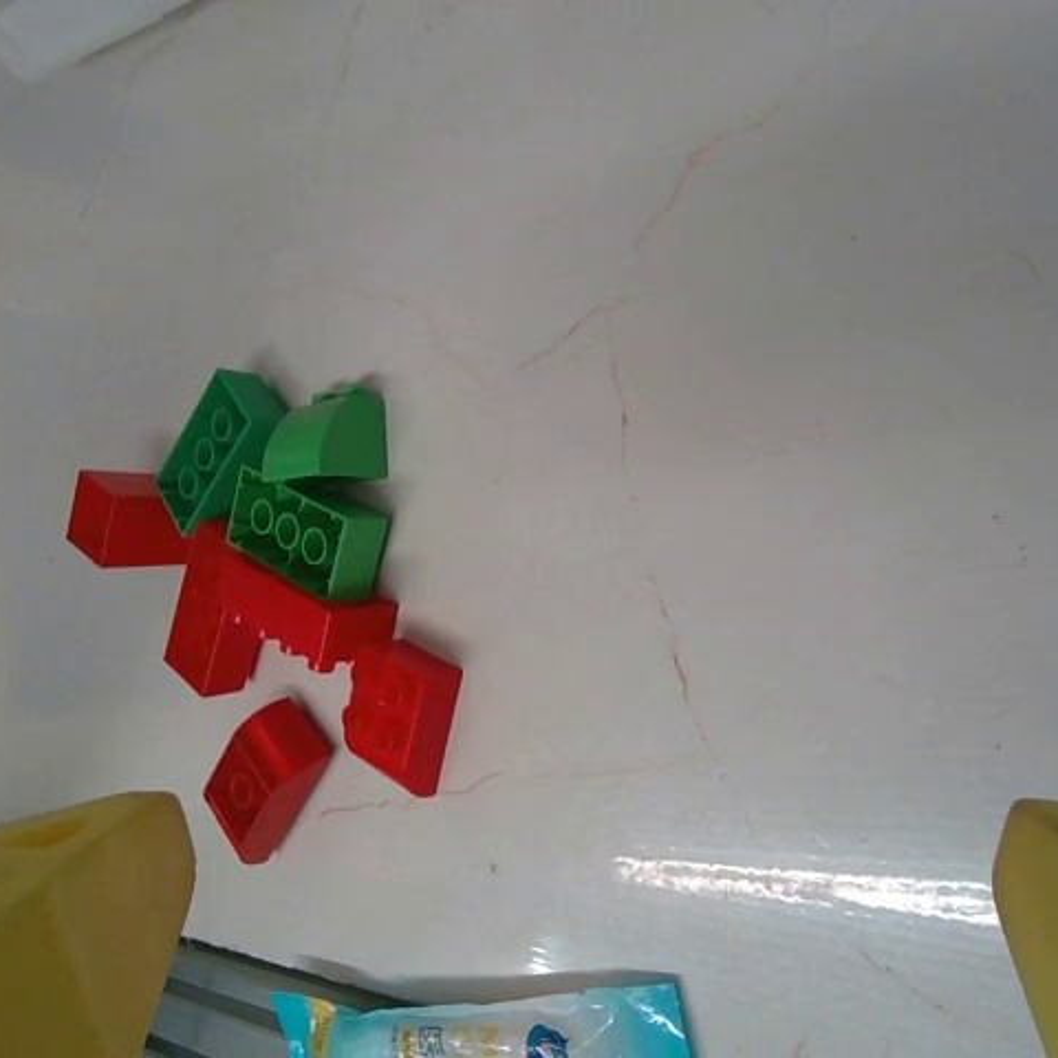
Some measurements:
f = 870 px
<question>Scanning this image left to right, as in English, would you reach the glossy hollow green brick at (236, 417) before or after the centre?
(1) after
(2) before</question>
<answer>2</answer>
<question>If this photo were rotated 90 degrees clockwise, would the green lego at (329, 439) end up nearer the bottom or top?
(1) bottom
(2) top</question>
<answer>2</answer>
